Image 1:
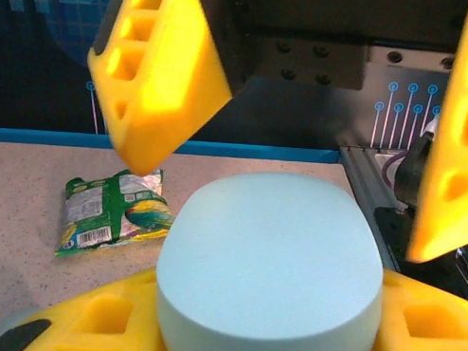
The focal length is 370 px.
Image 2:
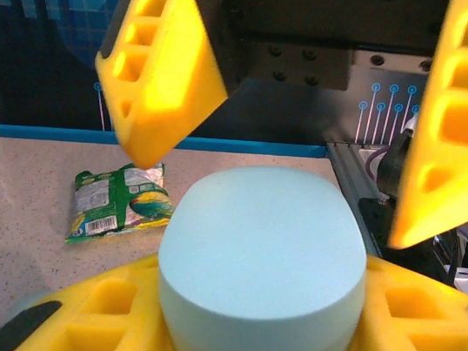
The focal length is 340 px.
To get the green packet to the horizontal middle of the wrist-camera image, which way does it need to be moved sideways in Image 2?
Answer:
right
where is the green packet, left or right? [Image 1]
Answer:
left
